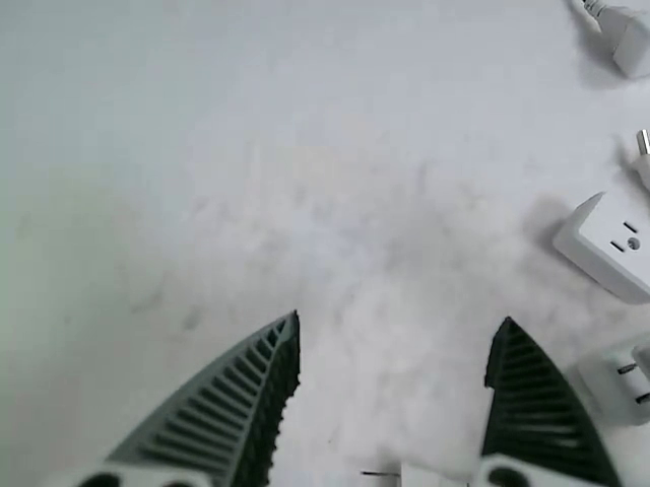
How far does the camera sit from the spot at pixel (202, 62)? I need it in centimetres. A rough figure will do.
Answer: 25 cm
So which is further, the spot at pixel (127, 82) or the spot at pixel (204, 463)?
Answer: the spot at pixel (127, 82)
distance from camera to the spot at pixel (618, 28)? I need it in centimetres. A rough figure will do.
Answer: 24 cm
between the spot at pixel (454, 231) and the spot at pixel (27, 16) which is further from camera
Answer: the spot at pixel (27, 16)
